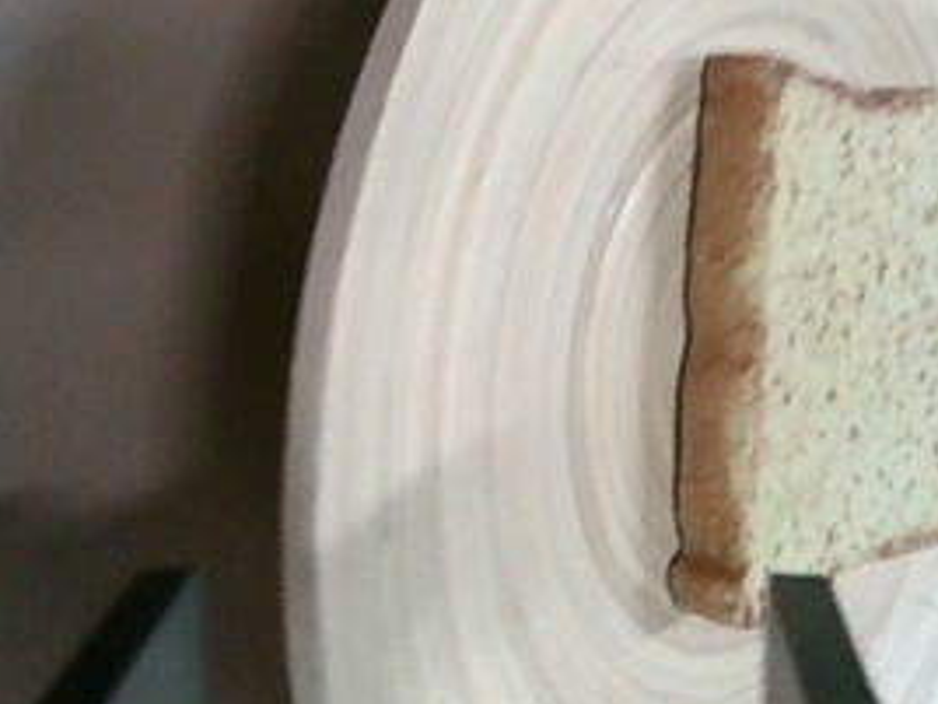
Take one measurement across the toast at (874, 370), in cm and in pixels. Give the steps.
Actual size ≈ 10.3 cm
Edge pixels: (863, 566), (892, 90)
Size in pixels = √((892 - 863)² + (566 - 90)²) = 477 px
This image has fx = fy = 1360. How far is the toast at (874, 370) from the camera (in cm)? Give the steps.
Depth = focal length · actual size / size in pixels = 1360 · 10.3 / 477 = 29.4 cm
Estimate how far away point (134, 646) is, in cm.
13.8
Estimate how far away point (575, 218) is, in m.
0.231
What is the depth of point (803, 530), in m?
0.275
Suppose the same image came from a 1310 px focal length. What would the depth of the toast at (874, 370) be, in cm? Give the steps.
Depth = focal length · actual size / size in pixels = 1310 · 10.3 / 477 = 28.3 cm
